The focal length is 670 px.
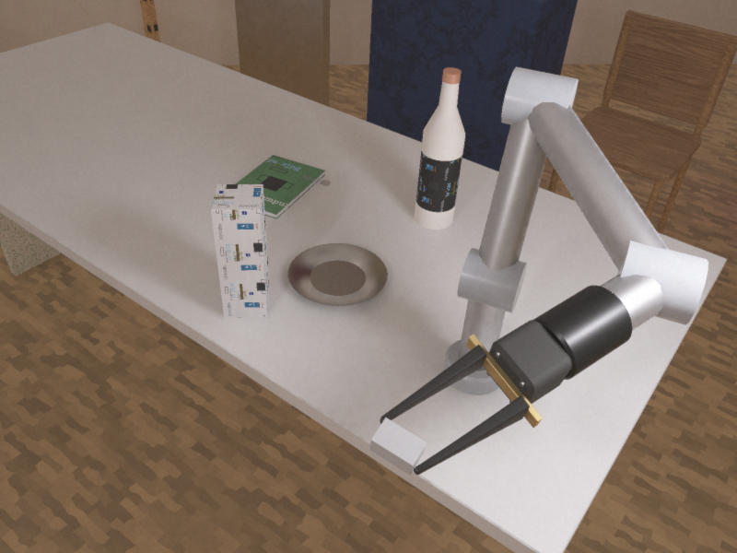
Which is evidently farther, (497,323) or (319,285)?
(319,285)

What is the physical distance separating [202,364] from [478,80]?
1311mm

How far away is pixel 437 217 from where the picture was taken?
1278 millimetres

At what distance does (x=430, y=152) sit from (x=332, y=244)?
0.796ft

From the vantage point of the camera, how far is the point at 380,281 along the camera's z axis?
1.145 meters

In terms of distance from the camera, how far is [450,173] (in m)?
1.223

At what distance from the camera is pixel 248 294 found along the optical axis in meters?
1.049

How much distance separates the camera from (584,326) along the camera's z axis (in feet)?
2.003

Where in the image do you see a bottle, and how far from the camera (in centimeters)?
(440, 158), 120.0 centimeters

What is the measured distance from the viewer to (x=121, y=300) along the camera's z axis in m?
2.423

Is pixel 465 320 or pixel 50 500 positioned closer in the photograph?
pixel 465 320

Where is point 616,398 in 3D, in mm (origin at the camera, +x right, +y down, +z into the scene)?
(363, 179, 981)

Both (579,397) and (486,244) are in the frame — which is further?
(579,397)

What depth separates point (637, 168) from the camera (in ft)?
7.936

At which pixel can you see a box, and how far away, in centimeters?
(241,249), 99.4 centimeters

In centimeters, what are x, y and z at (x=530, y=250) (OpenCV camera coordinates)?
(30.3, -4.9, 125.8)

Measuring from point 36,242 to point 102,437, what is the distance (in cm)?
93.3

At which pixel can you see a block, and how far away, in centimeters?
[397, 446], 56.0 centimeters

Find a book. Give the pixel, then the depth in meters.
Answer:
(282, 182), 1.383 meters

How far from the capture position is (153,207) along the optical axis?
4.302ft

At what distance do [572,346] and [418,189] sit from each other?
0.712 m
